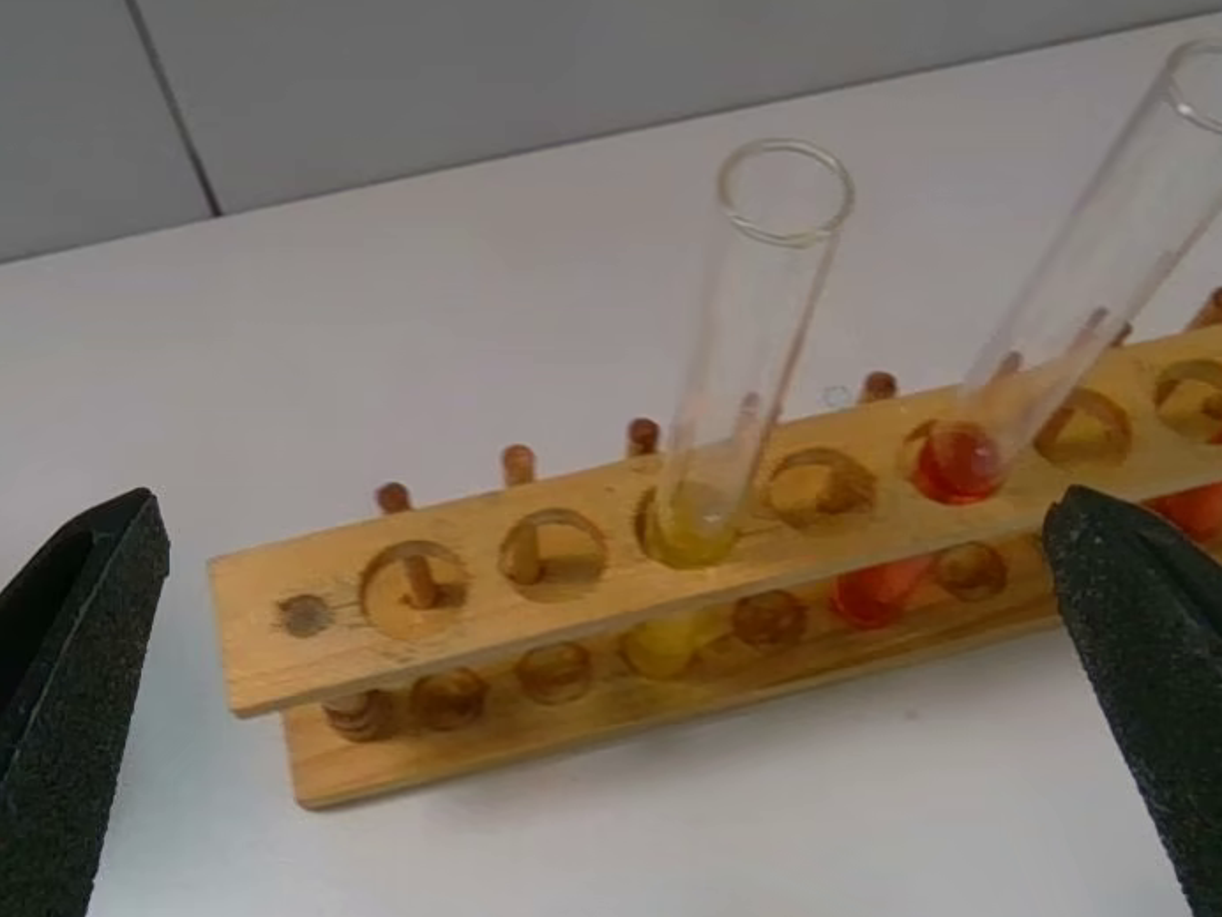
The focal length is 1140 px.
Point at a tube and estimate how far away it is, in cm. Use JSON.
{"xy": [1219, 103], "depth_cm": 15.6}
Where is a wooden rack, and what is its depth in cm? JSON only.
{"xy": [387, 606], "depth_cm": 24.5}
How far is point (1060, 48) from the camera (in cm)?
42.7
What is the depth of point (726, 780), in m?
0.308
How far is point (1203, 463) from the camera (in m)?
0.246
